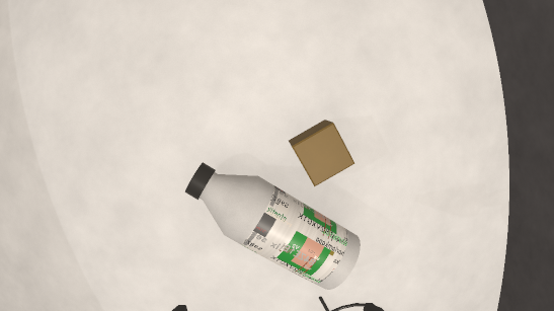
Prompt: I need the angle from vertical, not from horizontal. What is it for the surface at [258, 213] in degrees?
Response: 68

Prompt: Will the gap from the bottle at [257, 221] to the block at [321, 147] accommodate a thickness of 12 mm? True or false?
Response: True

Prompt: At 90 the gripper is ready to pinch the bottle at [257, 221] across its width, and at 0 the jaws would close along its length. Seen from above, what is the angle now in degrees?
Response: 33

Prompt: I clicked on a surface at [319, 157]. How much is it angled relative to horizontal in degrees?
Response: 0

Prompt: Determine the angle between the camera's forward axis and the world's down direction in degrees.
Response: 10

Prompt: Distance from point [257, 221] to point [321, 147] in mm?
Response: 78

